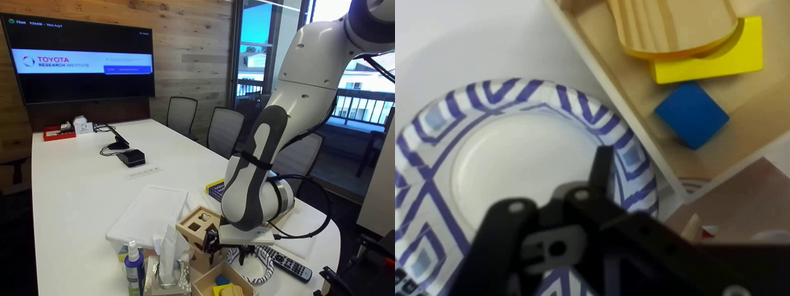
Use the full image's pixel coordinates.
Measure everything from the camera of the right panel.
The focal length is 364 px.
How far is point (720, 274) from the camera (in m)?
0.074
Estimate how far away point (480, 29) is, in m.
0.204
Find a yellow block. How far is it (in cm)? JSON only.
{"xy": [720, 58], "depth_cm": 19.7}
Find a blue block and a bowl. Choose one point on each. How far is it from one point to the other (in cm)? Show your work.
Blue block: at (692, 113), depth ≈ 20.6 cm
Bowl: at (521, 157), depth ≈ 22.1 cm
Difference in the image plane ≈ 10.5 cm
Depth difference = 22.1 - 20.6 = 1.5 cm
Distance = √(difference in the image plane² + depth difference²) = √(10.5² + 1.5²) = 10.6 cm
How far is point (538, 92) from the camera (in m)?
0.188
